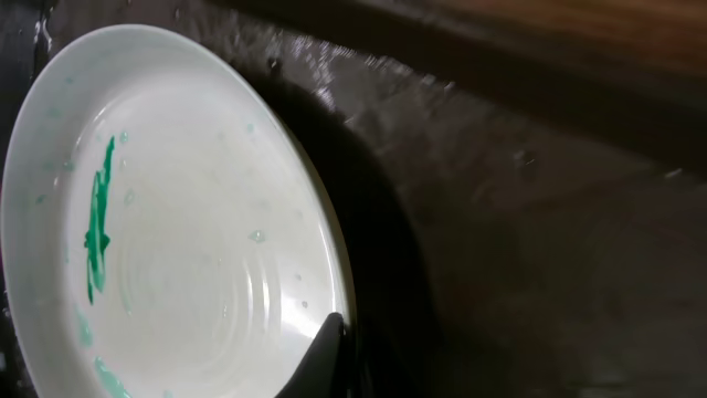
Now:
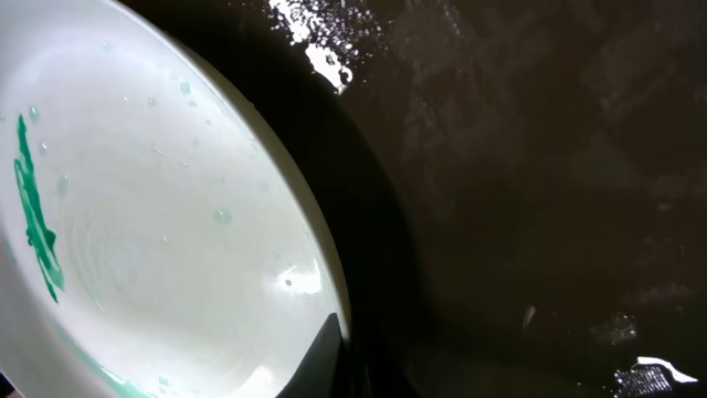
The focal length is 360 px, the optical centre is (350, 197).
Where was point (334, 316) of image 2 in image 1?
on the gripper
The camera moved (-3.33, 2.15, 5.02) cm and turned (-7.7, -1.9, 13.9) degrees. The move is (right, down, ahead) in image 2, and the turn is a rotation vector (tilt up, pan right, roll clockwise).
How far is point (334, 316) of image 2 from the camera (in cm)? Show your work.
Same point in image 1: it moves with the camera, so can't triangulate
Depth by eye ~ 8.9 cm
